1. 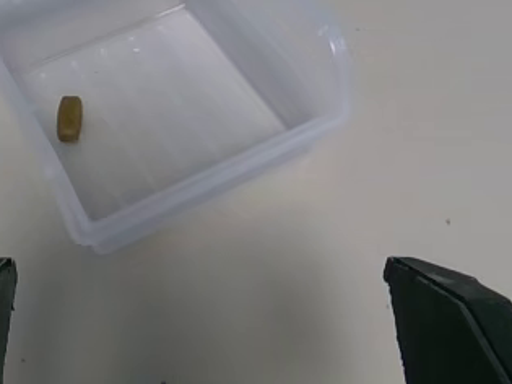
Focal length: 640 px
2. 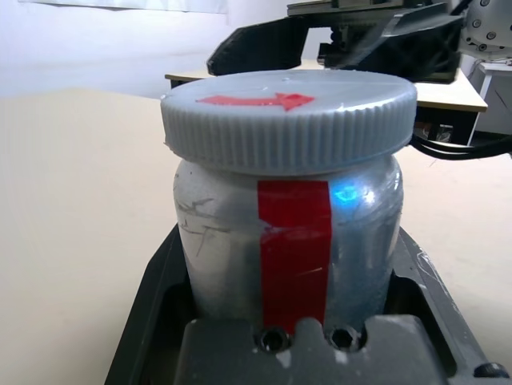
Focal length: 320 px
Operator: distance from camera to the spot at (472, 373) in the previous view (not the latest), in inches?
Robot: Approx. 3.8 inches
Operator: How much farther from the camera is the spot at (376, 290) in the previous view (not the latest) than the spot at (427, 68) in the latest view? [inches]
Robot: 2.9 inches
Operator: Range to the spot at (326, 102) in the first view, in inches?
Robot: Approx. 9.7 inches
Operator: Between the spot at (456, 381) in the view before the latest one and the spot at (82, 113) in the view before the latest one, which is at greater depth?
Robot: The spot at (82, 113) in the view before the latest one
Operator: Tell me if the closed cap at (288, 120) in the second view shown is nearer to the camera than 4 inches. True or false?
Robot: True
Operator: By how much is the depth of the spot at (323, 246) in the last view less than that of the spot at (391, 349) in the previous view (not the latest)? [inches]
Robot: 5.5 inches
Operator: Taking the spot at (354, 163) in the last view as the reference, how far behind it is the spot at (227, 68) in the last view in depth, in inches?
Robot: Approx. 4.7 inches
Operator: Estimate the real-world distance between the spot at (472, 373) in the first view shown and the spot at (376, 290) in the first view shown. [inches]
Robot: Approx. 4.9 inches
